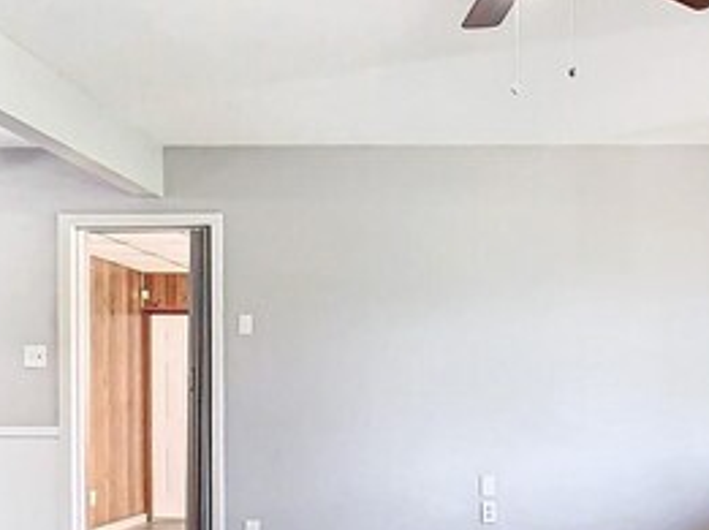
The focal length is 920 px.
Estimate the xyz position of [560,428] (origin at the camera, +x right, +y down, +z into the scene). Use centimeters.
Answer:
(116, 92, 503)

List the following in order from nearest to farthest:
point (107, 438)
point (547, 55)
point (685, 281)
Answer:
point (547, 55) < point (685, 281) < point (107, 438)

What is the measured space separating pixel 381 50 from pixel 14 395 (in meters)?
3.08

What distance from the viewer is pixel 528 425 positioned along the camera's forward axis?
5053 millimetres

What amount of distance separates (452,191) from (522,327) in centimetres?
86

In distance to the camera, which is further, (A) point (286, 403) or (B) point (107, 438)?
(B) point (107, 438)

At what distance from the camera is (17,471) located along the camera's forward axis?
5453 millimetres

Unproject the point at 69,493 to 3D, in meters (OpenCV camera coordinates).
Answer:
(-1.59, 1.31, 5.40)

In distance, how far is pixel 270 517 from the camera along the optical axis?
17.0 ft

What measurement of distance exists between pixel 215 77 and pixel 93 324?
3216mm

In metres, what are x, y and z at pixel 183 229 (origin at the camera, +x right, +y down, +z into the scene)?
(-0.94, -0.18, 5.52)

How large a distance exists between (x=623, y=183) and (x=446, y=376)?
148cm

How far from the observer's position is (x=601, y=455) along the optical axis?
4974mm

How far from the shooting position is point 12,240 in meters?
5.62

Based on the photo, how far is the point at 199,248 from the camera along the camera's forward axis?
5.46m

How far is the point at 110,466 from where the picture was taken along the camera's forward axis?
23.5ft

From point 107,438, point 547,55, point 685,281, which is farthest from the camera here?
point 107,438

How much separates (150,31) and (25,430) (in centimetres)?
272

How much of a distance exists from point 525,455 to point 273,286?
5.62 ft

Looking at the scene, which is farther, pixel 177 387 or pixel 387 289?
pixel 177 387

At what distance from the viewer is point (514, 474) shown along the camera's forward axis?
503cm

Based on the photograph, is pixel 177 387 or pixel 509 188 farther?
pixel 177 387

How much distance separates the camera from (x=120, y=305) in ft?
25.1
